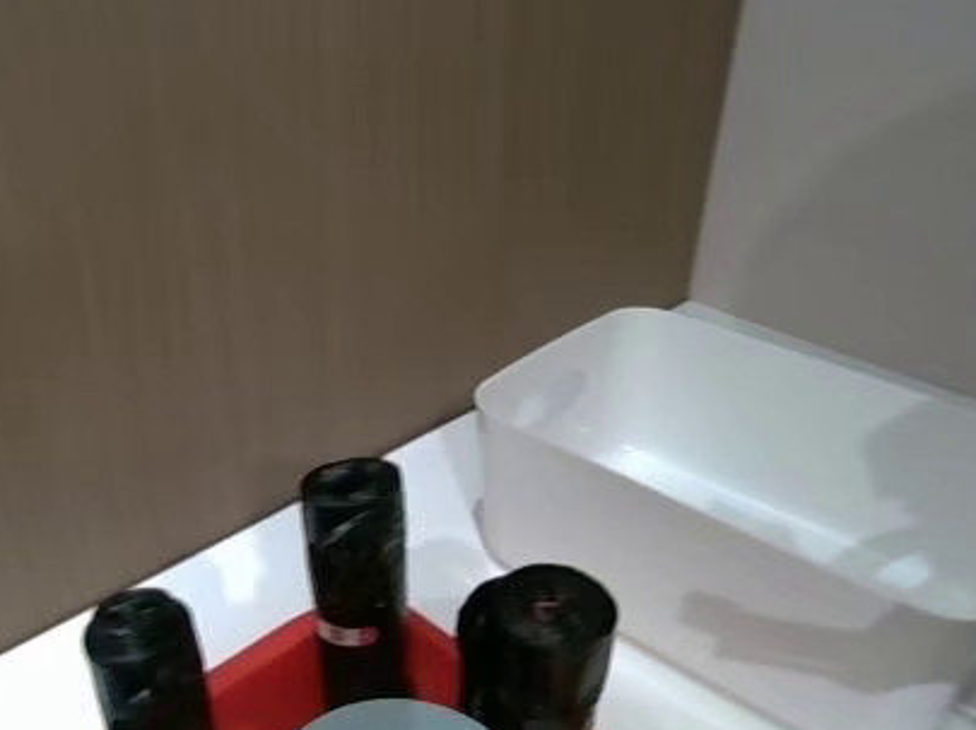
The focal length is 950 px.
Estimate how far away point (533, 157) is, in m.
0.703
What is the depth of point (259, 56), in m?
0.516
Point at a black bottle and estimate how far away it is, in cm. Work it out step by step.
Location: (353, 497)
Opposite edges: (314, 585), (403, 576)
Apparent size = sqrt((403 - 314)^2 + (585 - 576)^2) = 89 px
True size ≈ 4.2 cm
Distance = focal length * true size / apparent size = 950 * 4.2 / 89 = 44.8 cm
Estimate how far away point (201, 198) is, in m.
0.530
